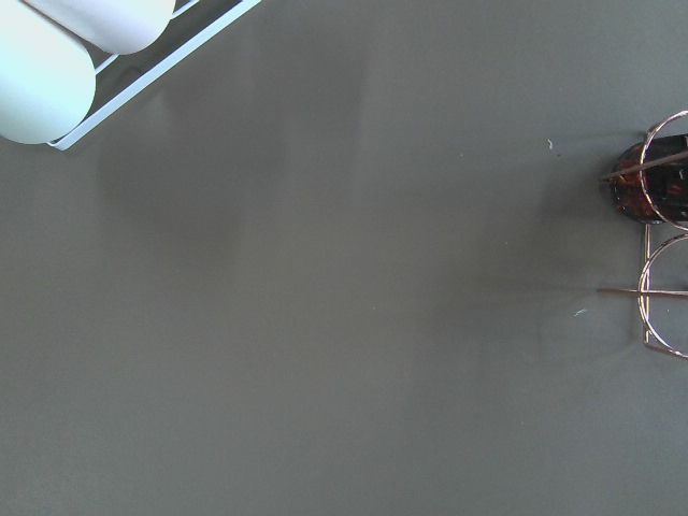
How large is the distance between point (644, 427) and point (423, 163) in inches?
11.00

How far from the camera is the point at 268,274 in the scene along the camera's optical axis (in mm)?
391

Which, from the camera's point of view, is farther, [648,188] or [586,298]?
[586,298]

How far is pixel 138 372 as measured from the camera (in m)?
0.39

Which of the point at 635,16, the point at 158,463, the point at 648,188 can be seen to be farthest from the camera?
the point at 635,16

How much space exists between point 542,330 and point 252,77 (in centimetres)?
30.6

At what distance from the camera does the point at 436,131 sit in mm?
399

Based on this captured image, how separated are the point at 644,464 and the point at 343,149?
0.35 metres

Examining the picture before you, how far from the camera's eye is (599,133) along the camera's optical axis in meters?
0.41

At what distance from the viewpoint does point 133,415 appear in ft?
1.26

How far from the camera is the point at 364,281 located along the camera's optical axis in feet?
1.29

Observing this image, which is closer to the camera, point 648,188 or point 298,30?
point 648,188

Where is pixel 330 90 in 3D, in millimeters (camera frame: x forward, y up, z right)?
(395, 134, -11)

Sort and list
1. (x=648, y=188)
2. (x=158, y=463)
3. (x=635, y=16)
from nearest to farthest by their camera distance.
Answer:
(x=648, y=188)
(x=158, y=463)
(x=635, y=16)

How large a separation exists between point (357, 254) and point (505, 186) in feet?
0.43

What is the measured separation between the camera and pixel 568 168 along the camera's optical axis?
15.92 inches

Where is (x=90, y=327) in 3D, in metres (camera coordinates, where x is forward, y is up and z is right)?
(0.383, -0.051, -0.195)

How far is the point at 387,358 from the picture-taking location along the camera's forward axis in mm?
395

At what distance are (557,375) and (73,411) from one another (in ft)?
1.25

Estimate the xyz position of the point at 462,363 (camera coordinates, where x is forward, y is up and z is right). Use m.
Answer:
(0.398, -0.082, 0.094)

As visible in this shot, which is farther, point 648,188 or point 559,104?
point 559,104

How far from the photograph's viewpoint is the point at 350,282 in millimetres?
394

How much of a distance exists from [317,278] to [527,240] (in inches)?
6.73
